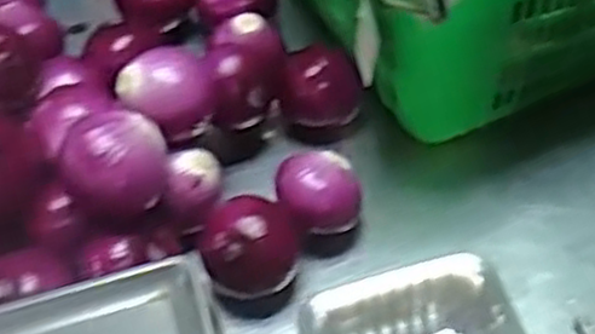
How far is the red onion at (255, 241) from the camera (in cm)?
70.7
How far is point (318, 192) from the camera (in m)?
0.709
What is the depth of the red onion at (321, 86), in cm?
83.1
